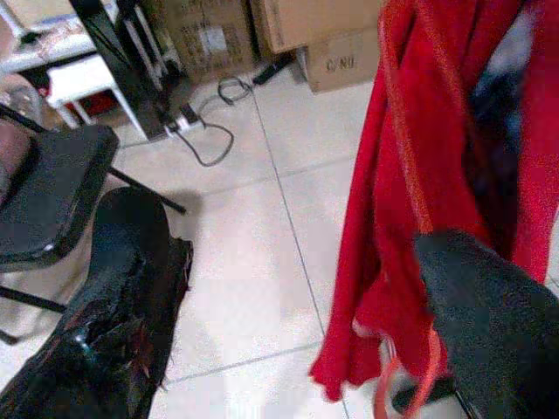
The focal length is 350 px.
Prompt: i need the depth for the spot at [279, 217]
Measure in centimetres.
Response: 108.5 centimetres.

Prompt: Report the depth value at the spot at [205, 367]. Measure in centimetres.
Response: 85.3 centimetres.

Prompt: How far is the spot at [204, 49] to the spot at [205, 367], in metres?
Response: 1.237 metres.

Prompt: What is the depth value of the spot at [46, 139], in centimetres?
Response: 87.9 centimetres.

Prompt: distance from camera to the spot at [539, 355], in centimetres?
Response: 7.2 centimetres.

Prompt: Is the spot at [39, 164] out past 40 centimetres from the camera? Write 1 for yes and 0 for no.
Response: 1

